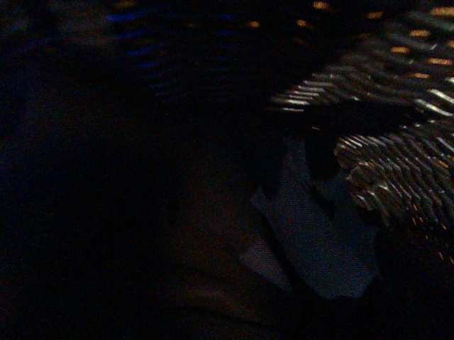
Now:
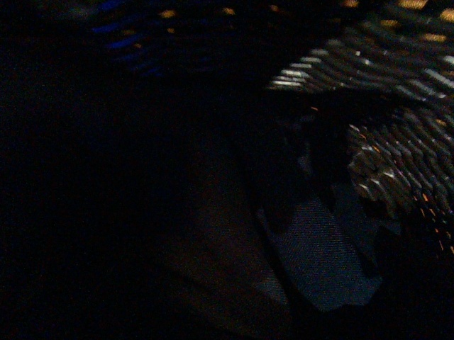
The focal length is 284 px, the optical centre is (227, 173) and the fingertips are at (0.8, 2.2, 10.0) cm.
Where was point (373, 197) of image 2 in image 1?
[369, 207]
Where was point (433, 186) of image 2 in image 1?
[420, 197]
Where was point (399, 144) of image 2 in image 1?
[391, 161]
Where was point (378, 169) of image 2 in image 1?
[373, 182]
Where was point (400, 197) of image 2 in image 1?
[393, 207]
